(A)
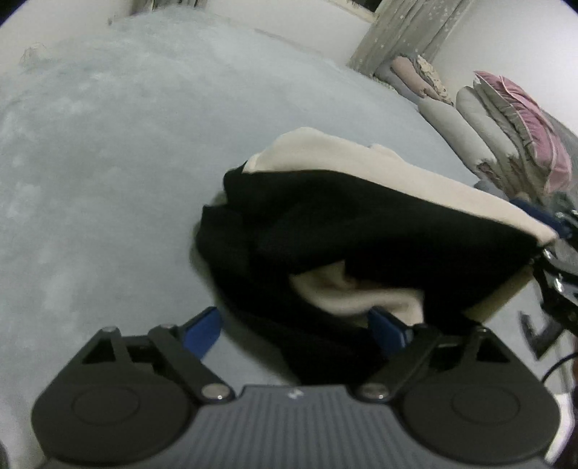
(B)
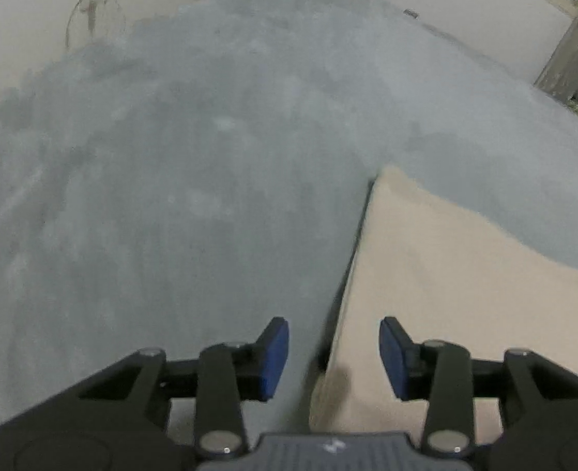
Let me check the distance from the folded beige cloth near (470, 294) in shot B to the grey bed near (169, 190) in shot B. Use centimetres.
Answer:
~23.8 cm
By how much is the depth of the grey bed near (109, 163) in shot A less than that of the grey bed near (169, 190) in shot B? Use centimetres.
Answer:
7.9 cm
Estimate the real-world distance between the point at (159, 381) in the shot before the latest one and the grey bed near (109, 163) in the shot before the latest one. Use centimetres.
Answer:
~20.6 cm
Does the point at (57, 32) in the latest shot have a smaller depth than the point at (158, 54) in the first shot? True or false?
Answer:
False
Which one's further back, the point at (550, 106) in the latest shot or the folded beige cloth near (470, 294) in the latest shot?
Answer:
The point at (550, 106) in the latest shot
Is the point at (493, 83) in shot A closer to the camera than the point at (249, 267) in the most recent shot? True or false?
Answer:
False
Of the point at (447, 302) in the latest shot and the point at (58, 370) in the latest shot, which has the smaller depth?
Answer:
The point at (58, 370) in the latest shot
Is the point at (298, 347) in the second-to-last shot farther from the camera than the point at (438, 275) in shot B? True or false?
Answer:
False
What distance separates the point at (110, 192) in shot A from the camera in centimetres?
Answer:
~16.5 cm
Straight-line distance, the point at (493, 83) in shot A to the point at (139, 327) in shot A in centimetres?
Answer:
~154.5 cm
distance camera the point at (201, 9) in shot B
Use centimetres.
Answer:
~53.6 cm
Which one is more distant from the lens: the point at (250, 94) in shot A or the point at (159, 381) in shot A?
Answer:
The point at (250, 94) in shot A
